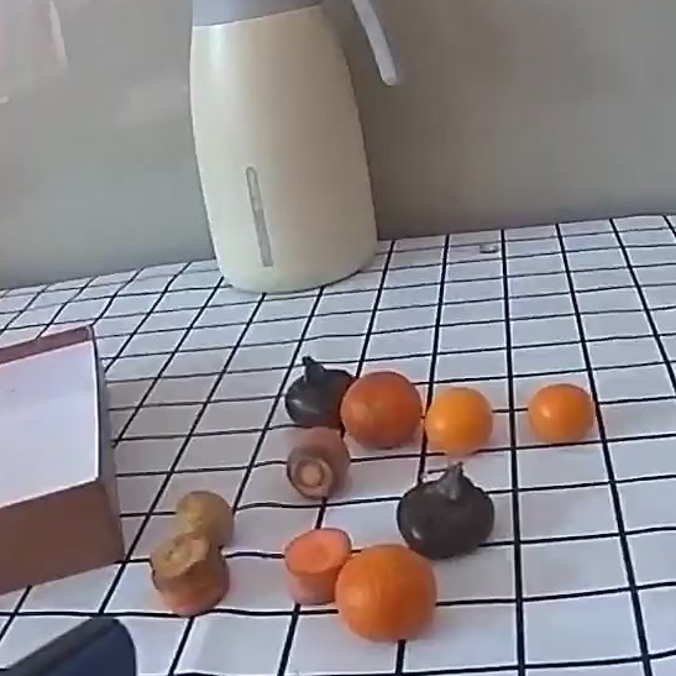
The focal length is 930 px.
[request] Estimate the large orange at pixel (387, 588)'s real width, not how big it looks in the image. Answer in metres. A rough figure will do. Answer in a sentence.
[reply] Width-wise, the large orange at pixel (387, 588) comes in at 0.04 metres.
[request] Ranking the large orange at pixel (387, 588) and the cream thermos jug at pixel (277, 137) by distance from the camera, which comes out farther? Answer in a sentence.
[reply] Between the large orange at pixel (387, 588) and the cream thermos jug at pixel (277, 137), the object deeper in the scene is the cream thermos jug.
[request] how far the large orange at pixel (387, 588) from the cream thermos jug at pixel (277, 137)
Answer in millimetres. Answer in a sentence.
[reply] The real-world distance between the large orange at pixel (387, 588) and the cream thermos jug at pixel (277, 137) is approximately 419 millimetres.
